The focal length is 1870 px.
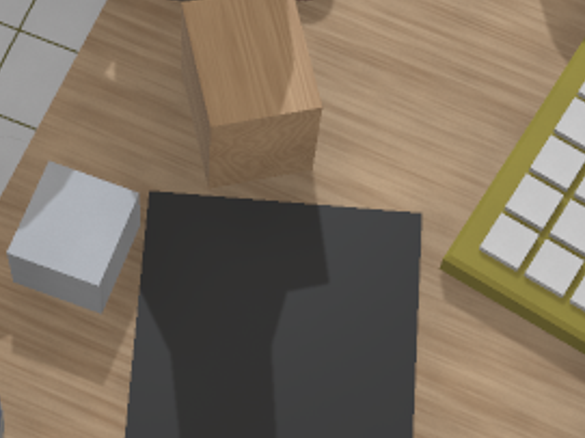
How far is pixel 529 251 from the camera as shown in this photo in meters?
0.683

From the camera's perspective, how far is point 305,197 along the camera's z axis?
2.302 ft

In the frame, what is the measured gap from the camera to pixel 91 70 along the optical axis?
0.718m

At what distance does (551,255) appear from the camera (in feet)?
2.229

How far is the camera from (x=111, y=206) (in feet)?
2.183

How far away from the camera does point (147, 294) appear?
67.9 cm
